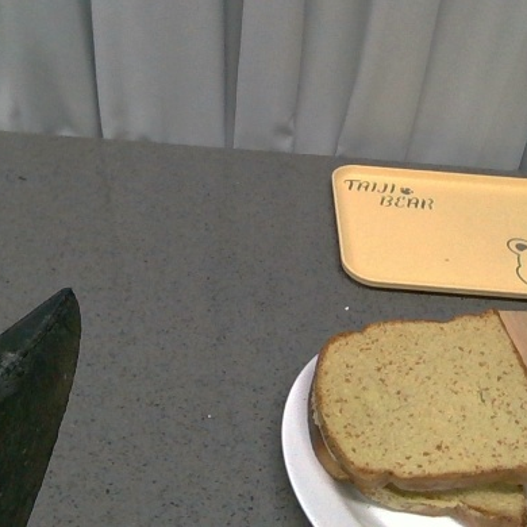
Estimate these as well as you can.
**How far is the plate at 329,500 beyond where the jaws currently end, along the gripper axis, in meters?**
~0.112 meters

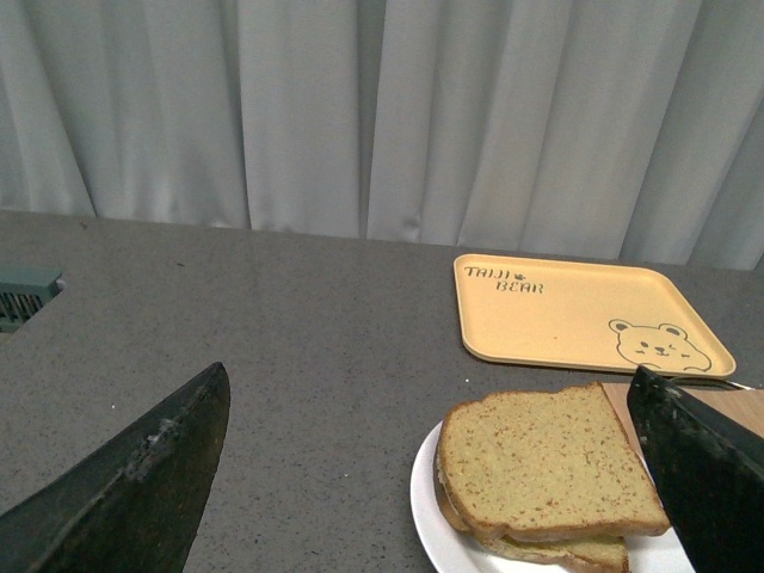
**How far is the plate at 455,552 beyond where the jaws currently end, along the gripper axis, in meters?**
~0.110 meters

